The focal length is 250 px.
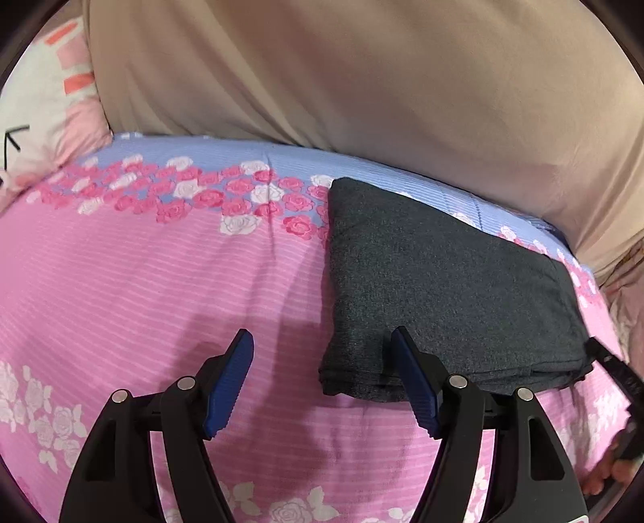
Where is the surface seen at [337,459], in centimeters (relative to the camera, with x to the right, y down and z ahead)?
(0.8, 9.4, 9.6)

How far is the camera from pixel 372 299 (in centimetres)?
14.0

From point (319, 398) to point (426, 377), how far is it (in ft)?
0.202

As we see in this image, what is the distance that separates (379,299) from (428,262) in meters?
0.059

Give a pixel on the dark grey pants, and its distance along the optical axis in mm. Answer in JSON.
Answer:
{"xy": [443, 282], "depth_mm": 160}

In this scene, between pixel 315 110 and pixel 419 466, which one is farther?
pixel 315 110

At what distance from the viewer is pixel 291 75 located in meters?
0.242

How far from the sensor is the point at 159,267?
14.9 centimetres

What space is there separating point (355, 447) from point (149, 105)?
0.510 metres

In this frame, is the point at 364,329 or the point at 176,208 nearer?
the point at 364,329

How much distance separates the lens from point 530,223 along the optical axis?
1.163 ft

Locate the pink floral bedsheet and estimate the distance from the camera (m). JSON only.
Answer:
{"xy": [161, 282], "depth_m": 0.142}

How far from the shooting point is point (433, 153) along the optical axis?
31.2 cm

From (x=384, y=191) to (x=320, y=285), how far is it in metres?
0.122

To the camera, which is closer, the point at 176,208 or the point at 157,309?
the point at 157,309

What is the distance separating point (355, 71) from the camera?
0.725ft

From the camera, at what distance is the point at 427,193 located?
0.311 meters

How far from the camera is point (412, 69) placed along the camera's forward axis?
0.656 ft

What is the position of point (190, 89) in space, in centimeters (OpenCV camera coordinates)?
(-19.5, -26.7, 25.5)
